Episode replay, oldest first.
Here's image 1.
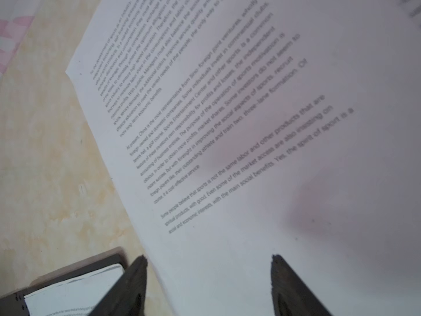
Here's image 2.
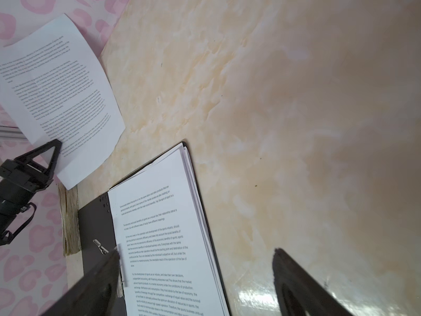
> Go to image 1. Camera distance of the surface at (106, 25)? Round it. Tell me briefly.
About 17cm from the camera.
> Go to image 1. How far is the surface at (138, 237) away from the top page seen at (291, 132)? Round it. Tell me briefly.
Roughly 15cm.
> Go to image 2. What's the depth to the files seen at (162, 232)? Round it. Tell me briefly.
25cm.
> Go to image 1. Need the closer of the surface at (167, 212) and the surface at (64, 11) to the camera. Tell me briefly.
The surface at (167, 212), by the look of it.
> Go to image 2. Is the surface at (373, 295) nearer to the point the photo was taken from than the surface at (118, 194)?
Yes
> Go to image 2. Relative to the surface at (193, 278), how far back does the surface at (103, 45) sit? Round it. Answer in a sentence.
The surface at (103, 45) sits 19cm further back.
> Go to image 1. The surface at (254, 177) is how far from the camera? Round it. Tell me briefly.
12cm.
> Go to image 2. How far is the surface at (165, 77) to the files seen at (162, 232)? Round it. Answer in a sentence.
They're about 21cm apart.
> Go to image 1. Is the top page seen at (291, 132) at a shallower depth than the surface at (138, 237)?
Yes
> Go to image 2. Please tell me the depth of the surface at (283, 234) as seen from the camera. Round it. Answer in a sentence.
That's 16cm.
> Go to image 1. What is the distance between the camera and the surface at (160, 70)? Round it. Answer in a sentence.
The depth is 15cm.
